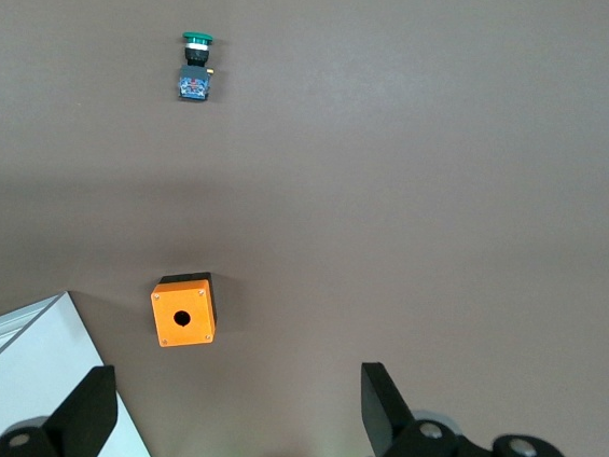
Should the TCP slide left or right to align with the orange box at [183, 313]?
Left
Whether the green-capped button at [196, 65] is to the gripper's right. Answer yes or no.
No
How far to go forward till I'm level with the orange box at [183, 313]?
38.7 cm
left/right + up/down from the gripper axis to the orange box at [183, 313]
9.7 cm left and 11.2 cm down
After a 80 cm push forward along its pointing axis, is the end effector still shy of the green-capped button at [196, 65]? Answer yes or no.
No
